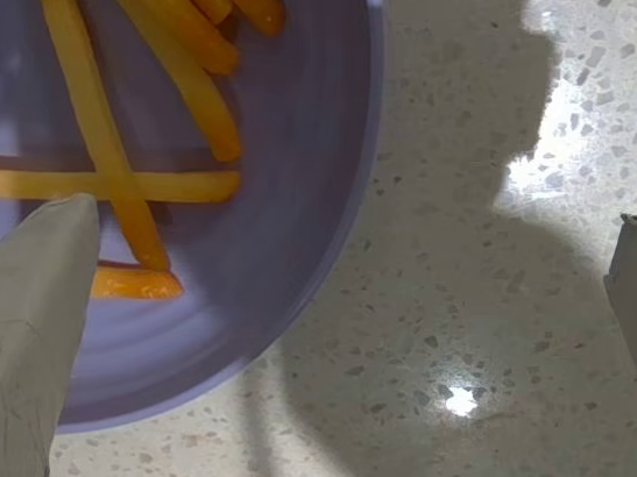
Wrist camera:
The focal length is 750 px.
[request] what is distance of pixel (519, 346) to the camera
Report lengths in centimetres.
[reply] 21.1 centimeters
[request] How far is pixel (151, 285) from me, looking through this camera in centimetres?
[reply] 20.1 centimeters
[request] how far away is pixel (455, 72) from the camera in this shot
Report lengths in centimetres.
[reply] 18.5 centimeters
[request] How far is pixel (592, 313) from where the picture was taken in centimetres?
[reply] 20.5 centimeters
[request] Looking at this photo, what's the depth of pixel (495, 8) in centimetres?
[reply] 17.9 centimeters
